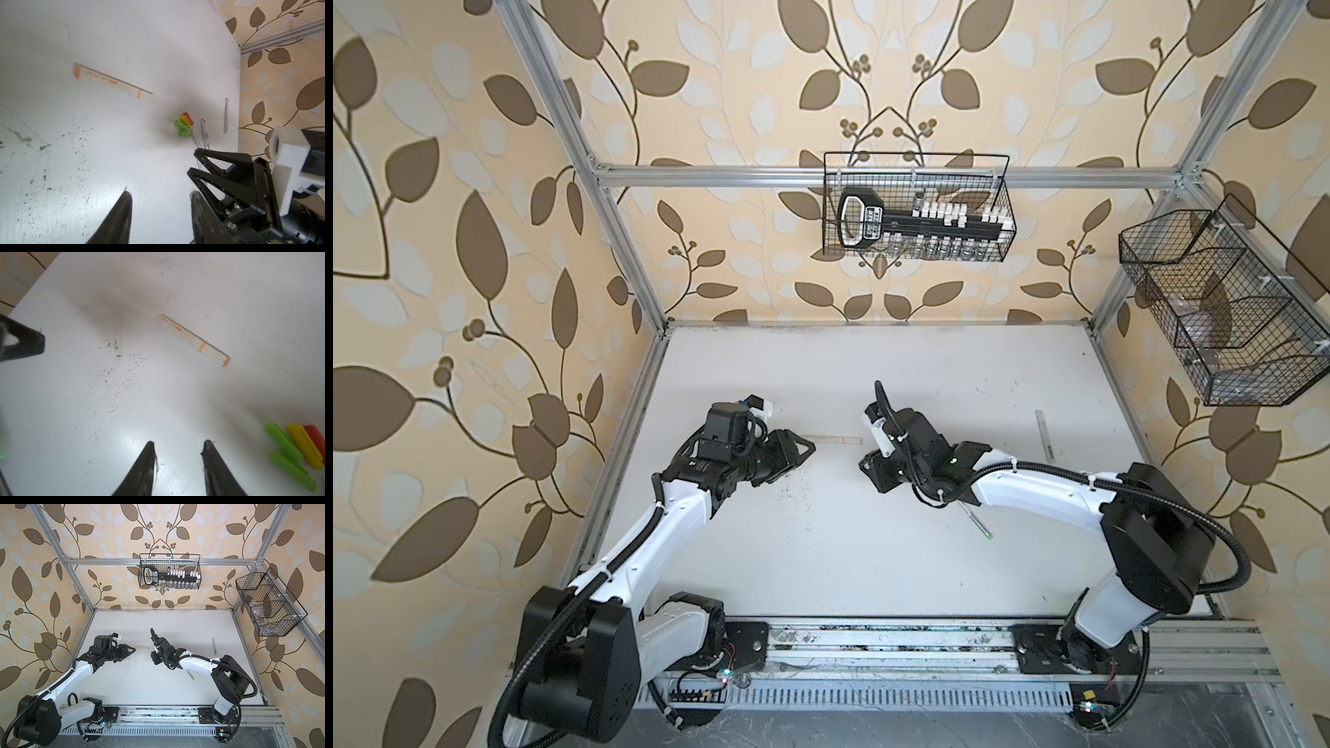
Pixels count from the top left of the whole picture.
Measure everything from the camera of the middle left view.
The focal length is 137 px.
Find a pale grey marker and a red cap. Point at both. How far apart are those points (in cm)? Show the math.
Pale grey marker: pixel (192, 339), depth ≈ 21.4 cm
Red cap: pixel (321, 449), depth ≈ 14.1 cm
Offset across the image ≈ 17.5 cm
Depth offset = 21.4 - 14.1 = 7.3 cm
Distance = √(offset across the image² + depth offset²) = √(17.5² + 7.3²) = 19.0 cm
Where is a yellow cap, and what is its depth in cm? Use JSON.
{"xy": [304, 446], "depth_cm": 14.4}
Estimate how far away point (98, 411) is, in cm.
21.7
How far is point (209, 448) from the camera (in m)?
0.082
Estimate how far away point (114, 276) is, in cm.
28.9
